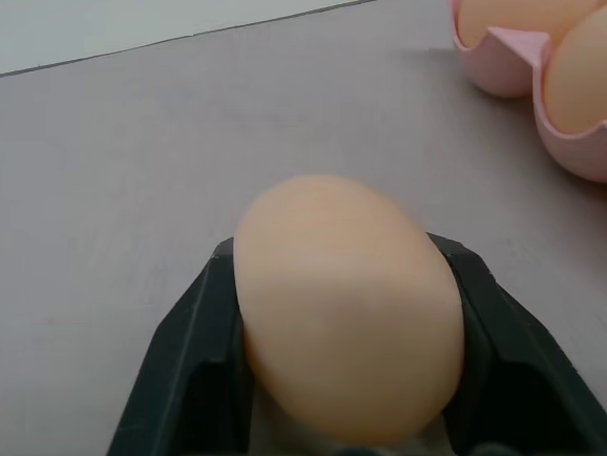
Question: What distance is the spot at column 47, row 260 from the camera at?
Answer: Approximately 10.1 centimetres.

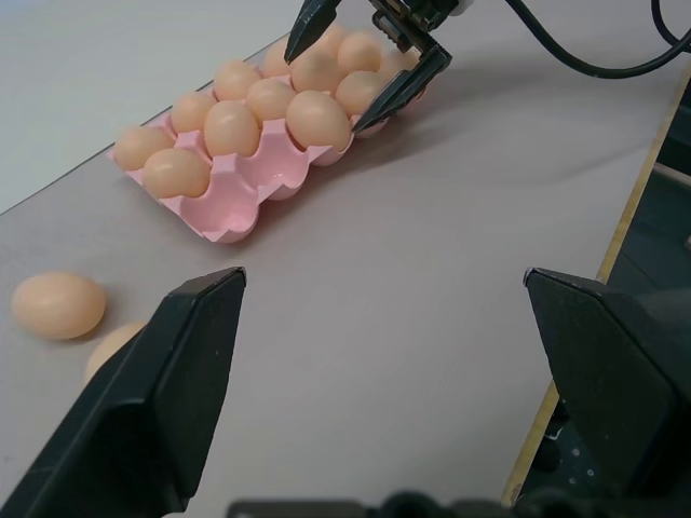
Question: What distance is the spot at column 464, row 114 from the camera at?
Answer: Approximately 34.4 centimetres.

